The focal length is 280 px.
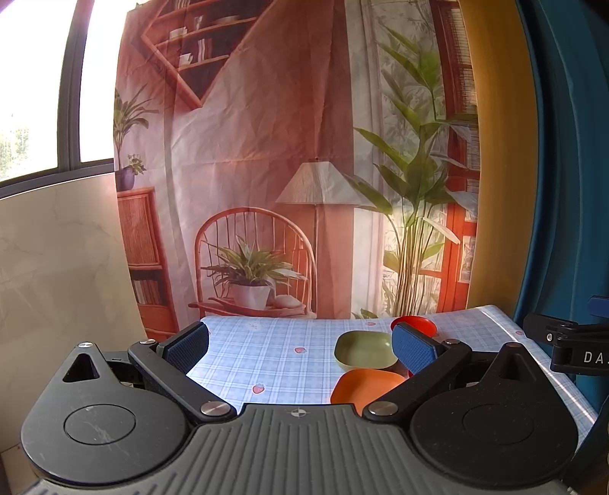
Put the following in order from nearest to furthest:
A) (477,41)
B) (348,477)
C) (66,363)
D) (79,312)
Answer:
1. (348,477)
2. (66,363)
3. (477,41)
4. (79,312)

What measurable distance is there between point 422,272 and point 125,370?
2.695 feet

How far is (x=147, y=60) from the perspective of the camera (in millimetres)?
707

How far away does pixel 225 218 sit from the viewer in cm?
83.6

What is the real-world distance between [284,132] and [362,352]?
59.8 cm

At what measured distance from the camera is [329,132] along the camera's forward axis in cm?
71.8

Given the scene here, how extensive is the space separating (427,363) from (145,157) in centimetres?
98.4

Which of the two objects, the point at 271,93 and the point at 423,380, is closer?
the point at 423,380

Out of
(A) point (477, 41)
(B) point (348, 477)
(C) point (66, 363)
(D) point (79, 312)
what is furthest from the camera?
(D) point (79, 312)

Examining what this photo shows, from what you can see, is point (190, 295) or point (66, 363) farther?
point (190, 295)

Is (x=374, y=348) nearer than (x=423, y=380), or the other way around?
(x=423, y=380)

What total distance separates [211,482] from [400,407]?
0.046m

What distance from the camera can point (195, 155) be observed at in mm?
791

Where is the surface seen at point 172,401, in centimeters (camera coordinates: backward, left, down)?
(-6.1, 3.3, 3.8)

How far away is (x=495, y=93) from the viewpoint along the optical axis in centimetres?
59.1

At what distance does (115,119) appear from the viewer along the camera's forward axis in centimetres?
79.1

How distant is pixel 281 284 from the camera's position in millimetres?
867

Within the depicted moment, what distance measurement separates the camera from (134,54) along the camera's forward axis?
0.703m

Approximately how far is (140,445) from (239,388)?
0.557 meters

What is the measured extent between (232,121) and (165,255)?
50.1 centimetres

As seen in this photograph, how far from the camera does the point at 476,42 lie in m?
0.550

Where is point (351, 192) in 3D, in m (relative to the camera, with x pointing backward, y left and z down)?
(-0.756, -0.139, -0.164)

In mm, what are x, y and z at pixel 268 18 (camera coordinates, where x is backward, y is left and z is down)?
(-628, 94, -691)
